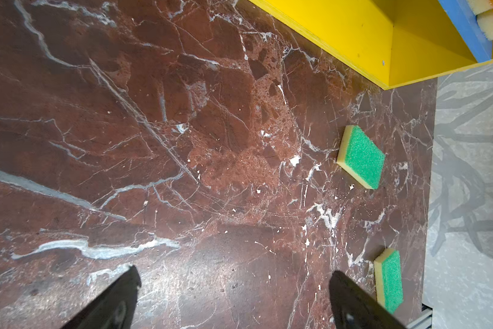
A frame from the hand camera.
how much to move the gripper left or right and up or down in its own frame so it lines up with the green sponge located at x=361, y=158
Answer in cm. right: 22.7 centimetres, then down: 6.0 centimetres
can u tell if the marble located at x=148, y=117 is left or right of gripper left
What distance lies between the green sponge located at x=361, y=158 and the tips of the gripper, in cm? 35.1 centimetres
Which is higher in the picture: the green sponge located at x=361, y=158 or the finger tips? the green sponge located at x=361, y=158
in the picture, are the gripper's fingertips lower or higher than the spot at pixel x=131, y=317 higher
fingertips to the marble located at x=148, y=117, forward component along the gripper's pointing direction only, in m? 0.133 metres
